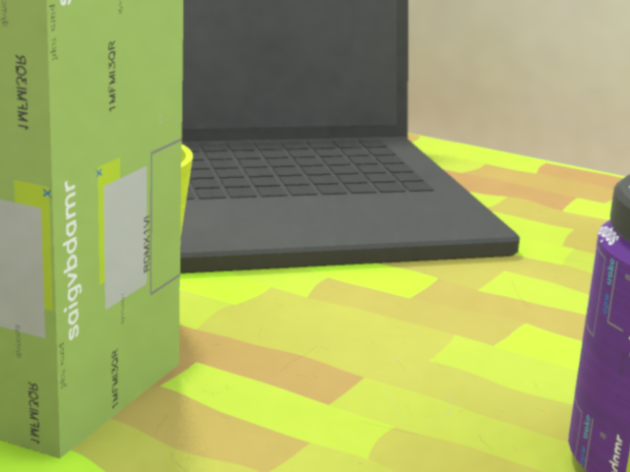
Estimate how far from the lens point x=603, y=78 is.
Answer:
91.8 cm.
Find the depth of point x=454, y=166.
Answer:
83.1 cm.
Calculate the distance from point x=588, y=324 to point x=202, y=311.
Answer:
21.0 cm.
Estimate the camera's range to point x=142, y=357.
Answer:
49.2 cm.
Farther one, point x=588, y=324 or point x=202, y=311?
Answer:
Point x=202, y=311.
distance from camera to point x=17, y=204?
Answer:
41.8 cm.
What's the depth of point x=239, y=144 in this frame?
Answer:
81.0 cm.
